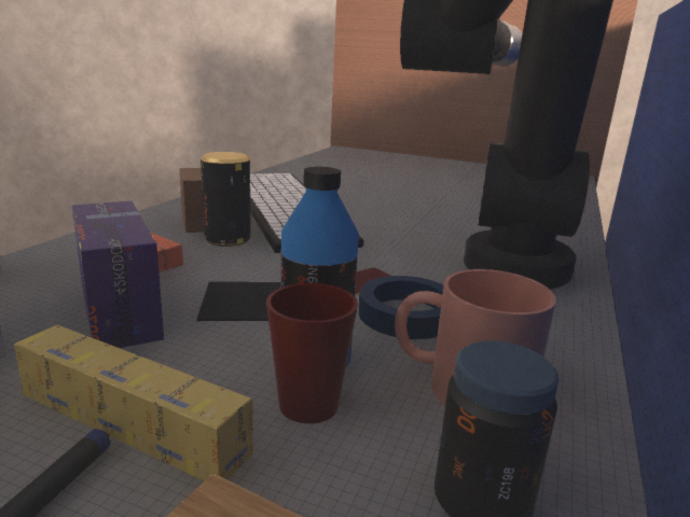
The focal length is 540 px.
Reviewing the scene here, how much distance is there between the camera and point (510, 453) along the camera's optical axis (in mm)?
292

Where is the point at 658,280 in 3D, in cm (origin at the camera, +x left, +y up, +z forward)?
(-42.2, -3.0, 72.9)

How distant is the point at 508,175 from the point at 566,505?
0.400 metres

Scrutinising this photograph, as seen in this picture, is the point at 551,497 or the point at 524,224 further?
the point at 524,224

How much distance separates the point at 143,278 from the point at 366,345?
21.3cm

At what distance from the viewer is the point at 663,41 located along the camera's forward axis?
108.7 cm

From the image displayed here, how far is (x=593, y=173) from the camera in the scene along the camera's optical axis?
4.507 ft

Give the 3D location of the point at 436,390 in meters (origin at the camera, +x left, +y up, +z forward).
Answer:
(-0.075, -0.109, 0.446)

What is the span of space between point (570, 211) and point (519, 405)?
1.365 ft

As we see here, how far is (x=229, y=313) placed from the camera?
0.561 m

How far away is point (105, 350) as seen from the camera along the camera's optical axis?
400 millimetres

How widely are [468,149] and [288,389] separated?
120.5 cm

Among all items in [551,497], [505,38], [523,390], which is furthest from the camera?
[505,38]

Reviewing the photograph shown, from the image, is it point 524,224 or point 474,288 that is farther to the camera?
point 524,224

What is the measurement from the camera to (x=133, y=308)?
48.5 centimetres

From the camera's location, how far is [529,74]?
1.901ft

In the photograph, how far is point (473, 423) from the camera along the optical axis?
0.295m
